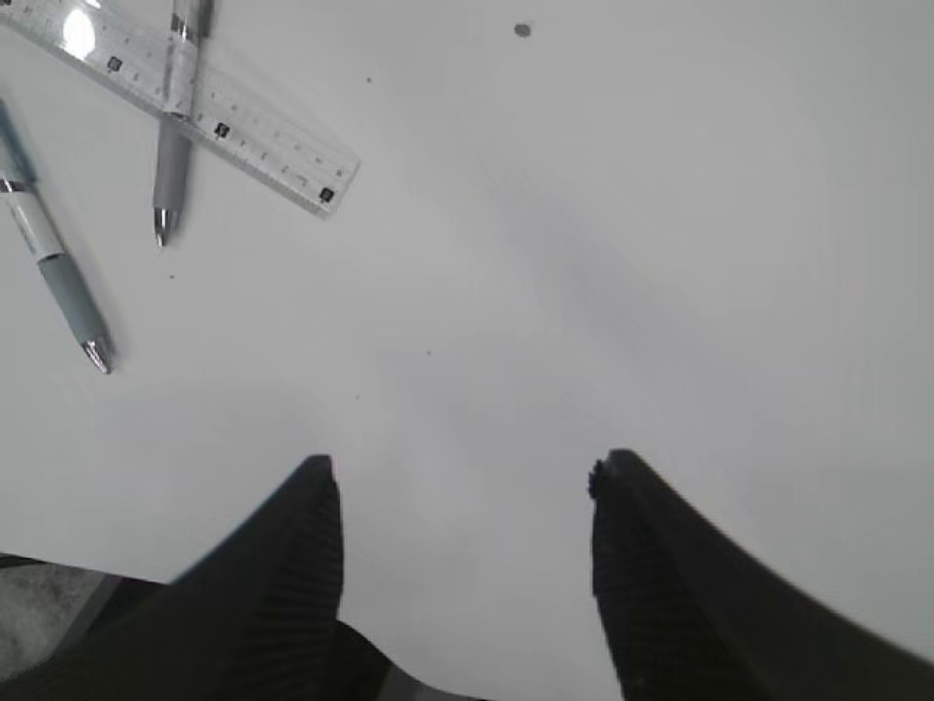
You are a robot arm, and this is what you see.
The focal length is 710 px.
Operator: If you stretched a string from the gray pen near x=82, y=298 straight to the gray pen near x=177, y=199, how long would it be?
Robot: 62 millimetres.
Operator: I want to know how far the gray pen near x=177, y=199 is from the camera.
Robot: 309 millimetres.
